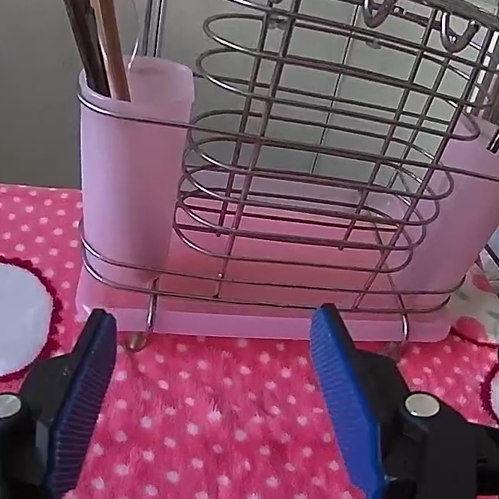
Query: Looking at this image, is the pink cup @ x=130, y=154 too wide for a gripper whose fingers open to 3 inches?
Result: No
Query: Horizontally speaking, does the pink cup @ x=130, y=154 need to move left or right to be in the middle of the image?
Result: Right
